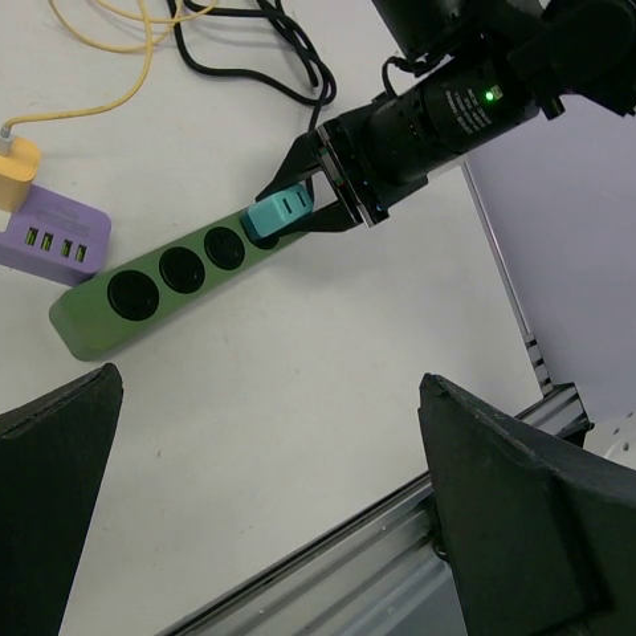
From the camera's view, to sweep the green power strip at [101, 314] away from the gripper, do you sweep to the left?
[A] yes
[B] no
A
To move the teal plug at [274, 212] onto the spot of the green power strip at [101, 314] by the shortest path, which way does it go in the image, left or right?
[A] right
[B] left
B
